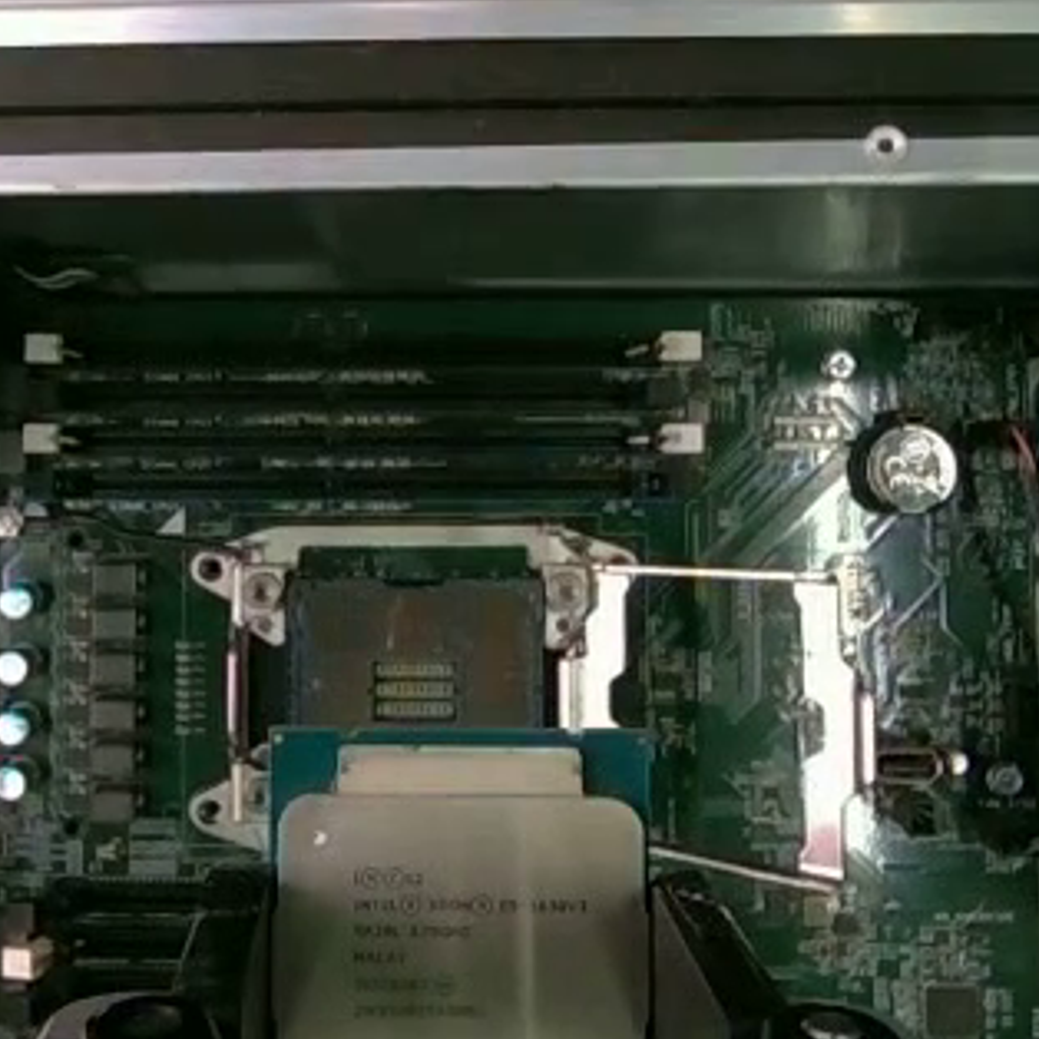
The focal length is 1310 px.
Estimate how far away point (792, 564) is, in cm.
30.1
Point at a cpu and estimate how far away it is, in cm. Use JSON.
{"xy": [458, 984], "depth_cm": 14.5}
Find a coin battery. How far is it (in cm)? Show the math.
Pixel: (914, 464)
Edges: (848, 468), (961, 468)
Apparent size = 961 - 848 = 113 px
Actual size ~ 2.5 cm
Depth = focal length * actual size / apparent size = 1310 * 2.5 / 113 = 29.0 cm
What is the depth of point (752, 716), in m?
0.299
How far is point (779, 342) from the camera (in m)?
0.305
